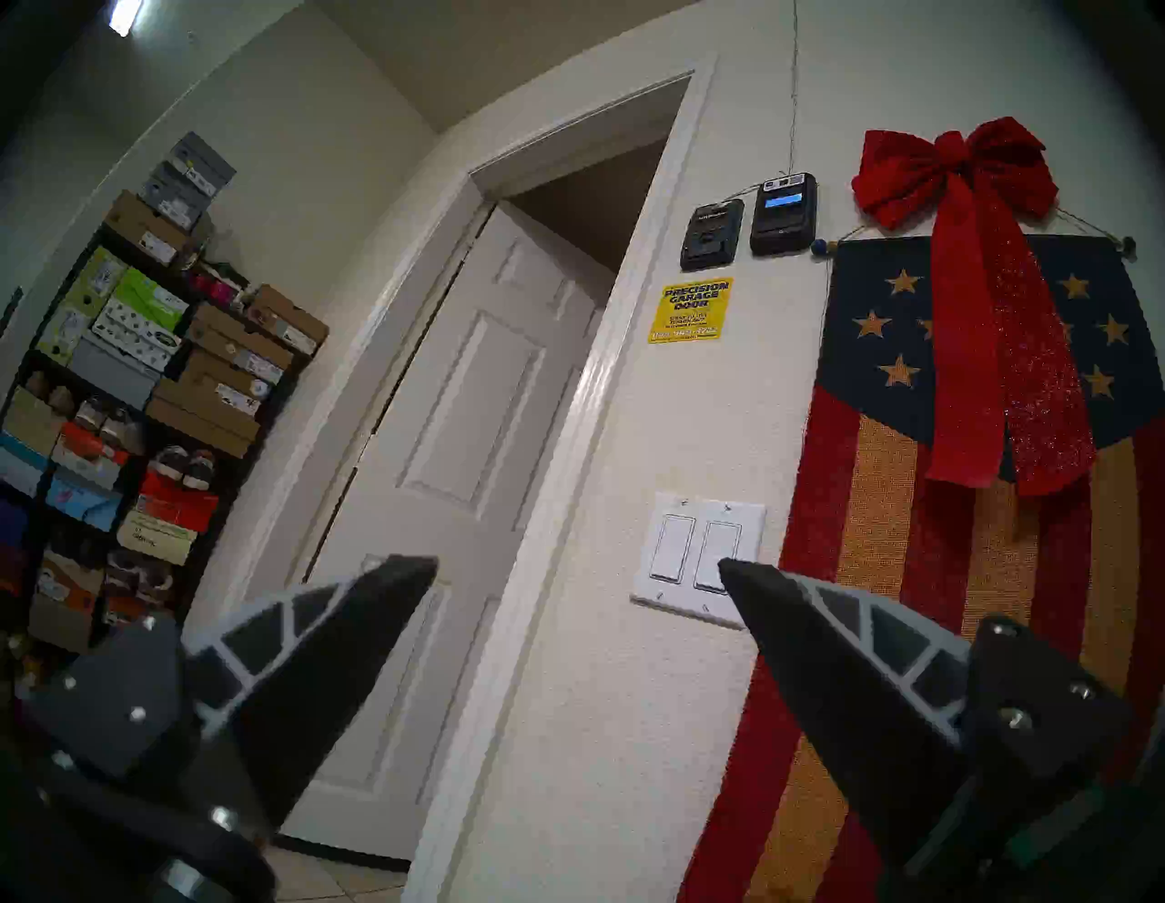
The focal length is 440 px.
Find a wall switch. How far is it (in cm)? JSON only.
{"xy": [693, 534], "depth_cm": 42.7}
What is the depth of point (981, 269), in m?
0.333
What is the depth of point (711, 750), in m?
0.336
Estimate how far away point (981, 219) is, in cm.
37.5
